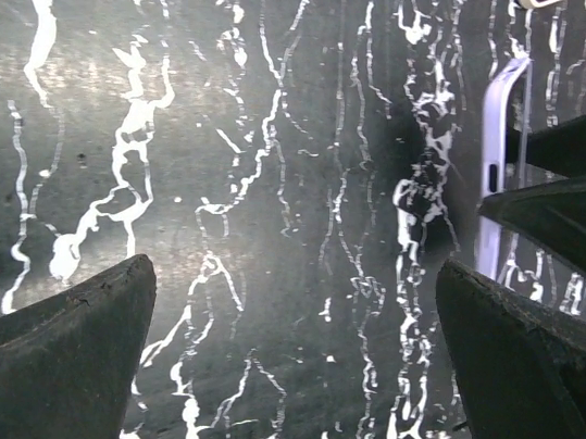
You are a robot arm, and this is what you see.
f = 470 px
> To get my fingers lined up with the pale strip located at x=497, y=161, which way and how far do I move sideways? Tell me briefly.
That's 11 cm to the right.
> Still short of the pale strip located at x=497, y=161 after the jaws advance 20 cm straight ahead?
no
